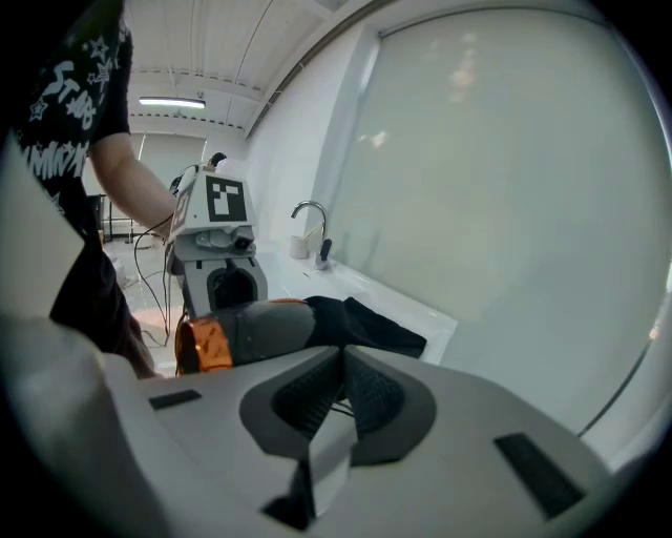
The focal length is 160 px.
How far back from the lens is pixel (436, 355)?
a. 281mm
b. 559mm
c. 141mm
a
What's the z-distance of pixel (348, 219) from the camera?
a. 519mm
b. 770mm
b
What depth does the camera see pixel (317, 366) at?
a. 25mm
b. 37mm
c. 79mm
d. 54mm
c
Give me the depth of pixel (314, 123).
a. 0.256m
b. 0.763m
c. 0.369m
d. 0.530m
b
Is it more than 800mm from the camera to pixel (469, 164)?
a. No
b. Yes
a
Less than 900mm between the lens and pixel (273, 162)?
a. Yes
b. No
b
